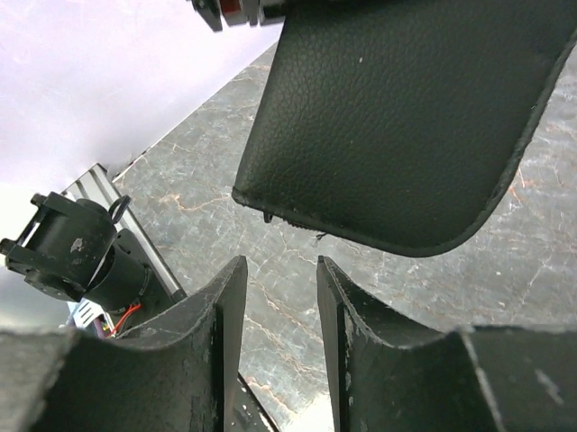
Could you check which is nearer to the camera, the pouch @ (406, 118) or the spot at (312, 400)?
pouch @ (406, 118)
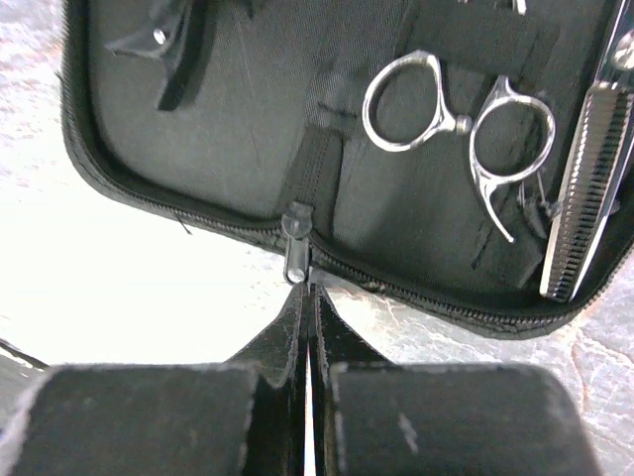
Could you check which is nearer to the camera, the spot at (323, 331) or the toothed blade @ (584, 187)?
spot at (323, 331)
